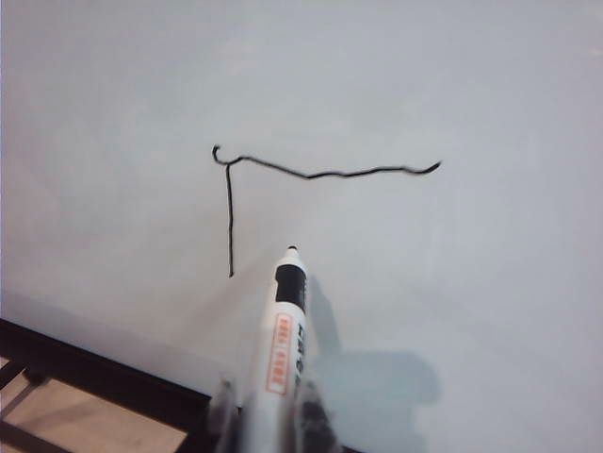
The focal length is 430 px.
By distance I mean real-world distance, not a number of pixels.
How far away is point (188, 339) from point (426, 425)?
0.193m

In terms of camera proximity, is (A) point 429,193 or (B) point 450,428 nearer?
(A) point 429,193

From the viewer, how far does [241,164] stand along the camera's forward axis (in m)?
0.236

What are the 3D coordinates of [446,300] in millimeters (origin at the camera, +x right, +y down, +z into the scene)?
(75, 40, 230)

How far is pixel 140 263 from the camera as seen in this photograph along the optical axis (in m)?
0.323

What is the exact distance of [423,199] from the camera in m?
0.204

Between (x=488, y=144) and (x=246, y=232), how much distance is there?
14.5 cm

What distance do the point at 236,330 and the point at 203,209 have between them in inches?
4.13

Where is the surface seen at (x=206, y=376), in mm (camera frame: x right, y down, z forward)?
(-87, 131, 375)

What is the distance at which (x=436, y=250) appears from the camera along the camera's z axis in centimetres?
21.6

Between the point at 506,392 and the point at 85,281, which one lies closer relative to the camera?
the point at 506,392

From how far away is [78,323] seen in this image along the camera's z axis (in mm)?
416

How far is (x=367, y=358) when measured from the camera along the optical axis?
11.03 inches

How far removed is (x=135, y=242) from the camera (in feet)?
1.021

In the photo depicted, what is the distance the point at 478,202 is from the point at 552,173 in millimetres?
31

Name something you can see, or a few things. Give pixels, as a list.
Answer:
- slim white marker pen (285,326)

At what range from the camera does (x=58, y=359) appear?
444mm

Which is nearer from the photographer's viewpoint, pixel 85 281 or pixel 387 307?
pixel 387 307
